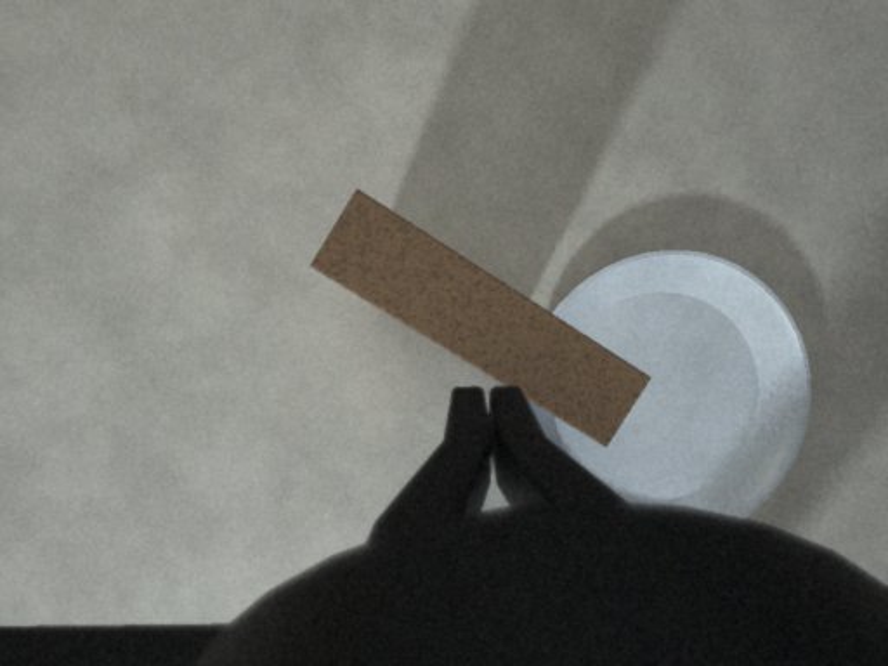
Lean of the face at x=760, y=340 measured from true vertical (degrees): 65°
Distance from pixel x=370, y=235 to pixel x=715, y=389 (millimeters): 336 mm
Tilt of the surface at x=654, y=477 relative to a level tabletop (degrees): 0°
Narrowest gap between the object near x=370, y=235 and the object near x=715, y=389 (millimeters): 12 mm
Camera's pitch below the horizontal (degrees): 83°
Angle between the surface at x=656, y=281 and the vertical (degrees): 65°
